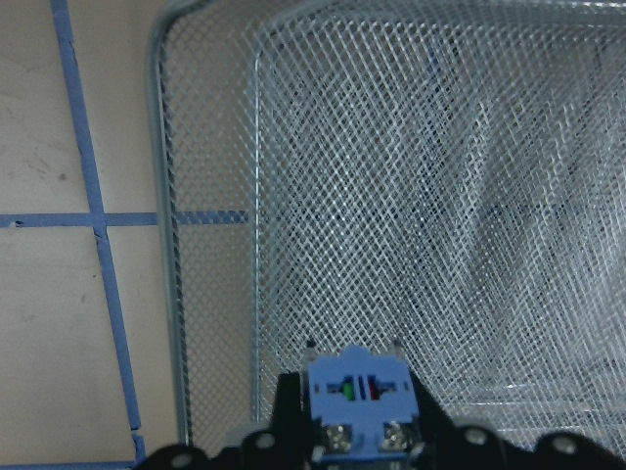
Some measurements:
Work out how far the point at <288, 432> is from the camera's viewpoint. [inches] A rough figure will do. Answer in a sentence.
The depth is 5 inches.
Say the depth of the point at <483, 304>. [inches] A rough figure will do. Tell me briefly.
About 13 inches from the camera.
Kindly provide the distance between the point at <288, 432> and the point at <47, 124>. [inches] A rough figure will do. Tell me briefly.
approx 11 inches
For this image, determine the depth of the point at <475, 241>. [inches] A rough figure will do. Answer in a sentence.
I'd estimate 13 inches.
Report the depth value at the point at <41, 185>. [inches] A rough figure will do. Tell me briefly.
Close to 12 inches.
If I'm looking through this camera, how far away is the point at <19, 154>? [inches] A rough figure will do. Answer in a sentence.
It's about 12 inches away.
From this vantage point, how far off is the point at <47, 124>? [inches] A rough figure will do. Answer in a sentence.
The depth is 12 inches.
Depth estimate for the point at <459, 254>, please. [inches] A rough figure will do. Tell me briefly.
13 inches.
